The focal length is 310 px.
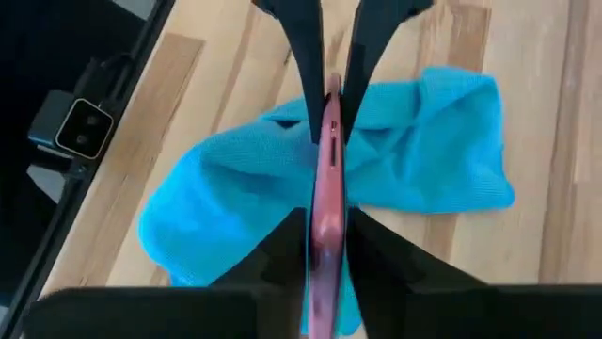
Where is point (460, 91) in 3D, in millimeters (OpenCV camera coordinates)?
(145, -71, 277)

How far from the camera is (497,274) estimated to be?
0.243m

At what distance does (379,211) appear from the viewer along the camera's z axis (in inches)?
10.25

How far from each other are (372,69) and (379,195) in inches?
5.46

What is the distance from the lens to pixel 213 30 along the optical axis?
1.027 feet

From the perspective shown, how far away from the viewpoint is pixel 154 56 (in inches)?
12.20

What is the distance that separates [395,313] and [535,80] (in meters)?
0.312

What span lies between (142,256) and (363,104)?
236 millimetres

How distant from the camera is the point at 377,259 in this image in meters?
0.078

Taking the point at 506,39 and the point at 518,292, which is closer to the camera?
the point at 518,292

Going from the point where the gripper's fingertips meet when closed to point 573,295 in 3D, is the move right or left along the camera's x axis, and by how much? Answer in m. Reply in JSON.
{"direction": "right", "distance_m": 0.020}

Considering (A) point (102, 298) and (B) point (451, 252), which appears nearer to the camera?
(A) point (102, 298)

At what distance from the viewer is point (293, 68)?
11.72 inches

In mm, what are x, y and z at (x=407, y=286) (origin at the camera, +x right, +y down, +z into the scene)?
(22, 24, 62)

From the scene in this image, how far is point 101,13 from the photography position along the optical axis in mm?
331

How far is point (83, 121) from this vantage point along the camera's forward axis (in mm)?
262

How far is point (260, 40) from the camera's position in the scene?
12.10 inches

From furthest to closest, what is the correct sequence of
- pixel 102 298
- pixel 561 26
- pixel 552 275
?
pixel 561 26 > pixel 552 275 > pixel 102 298

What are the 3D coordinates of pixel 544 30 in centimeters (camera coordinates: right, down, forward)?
(23.5, -13.4, 29.3)

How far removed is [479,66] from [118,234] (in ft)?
1.195

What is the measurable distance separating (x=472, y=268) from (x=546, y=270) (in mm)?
58

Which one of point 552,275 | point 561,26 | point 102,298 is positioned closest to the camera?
point 102,298

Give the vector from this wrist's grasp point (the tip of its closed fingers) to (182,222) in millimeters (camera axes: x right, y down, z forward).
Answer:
(-103, 22, 127)

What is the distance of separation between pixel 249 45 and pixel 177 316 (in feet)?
1.014

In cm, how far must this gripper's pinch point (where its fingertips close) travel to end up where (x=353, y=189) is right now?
15.6

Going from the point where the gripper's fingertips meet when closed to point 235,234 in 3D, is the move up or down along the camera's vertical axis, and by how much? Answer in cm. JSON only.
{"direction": "down", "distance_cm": 3.2}

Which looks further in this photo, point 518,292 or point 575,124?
point 575,124
